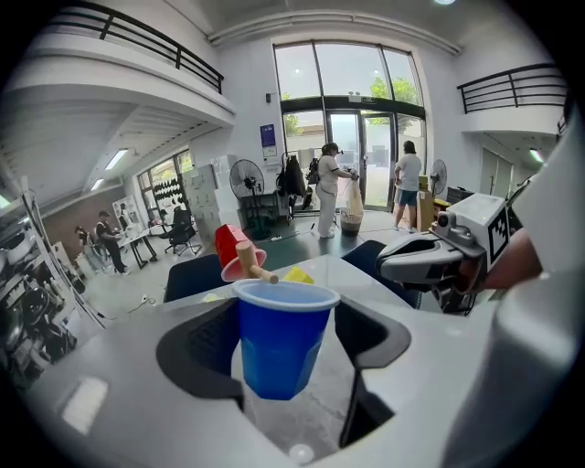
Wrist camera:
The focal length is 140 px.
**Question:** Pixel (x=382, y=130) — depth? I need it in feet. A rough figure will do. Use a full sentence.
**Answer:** In this image, the depth of pixel (x=382, y=130) is roughly 8 feet.

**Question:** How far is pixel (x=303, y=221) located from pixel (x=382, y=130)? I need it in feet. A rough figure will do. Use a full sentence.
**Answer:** In the real scene, pixel (x=303, y=221) and pixel (x=382, y=130) are separated by 10 feet, point to point.

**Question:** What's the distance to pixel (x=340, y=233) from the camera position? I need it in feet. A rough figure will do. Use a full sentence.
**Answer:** Looking through the camera, pixel (x=340, y=233) is about 8 feet away.

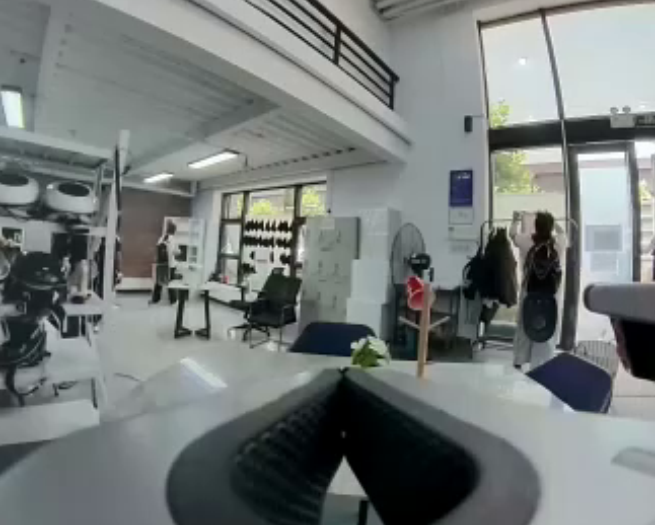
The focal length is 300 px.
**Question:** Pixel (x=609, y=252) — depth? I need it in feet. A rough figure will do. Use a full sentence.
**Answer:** In this image, the depth of pixel (x=609, y=252) is roughly 9 feet.

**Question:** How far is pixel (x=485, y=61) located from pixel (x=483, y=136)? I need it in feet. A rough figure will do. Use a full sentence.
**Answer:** In the real scene, pixel (x=485, y=61) and pixel (x=483, y=136) are separated by 4 feet, point to point.

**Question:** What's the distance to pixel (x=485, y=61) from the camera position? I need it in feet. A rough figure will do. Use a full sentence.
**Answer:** Looking through the camera, pixel (x=485, y=61) is about 11 feet away.

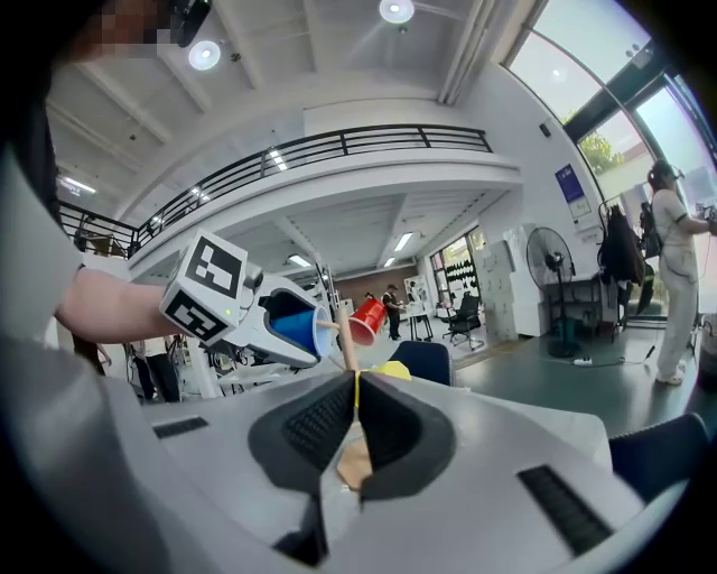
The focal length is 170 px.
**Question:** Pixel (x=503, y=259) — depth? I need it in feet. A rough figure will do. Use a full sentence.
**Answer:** In this image, the depth of pixel (x=503, y=259) is roughly 8 feet.

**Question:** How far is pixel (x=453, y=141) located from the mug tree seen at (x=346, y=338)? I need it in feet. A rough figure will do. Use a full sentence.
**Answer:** In the real scene, pixel (x=453, y=141) and the mug tree seen at (x=346, y=338) are separated by 12 feet, point to point.

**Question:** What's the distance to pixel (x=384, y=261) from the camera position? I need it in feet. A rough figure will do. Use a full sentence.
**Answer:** Looking through the camera, pixel (x=384, y=261) is about 19 feet away.

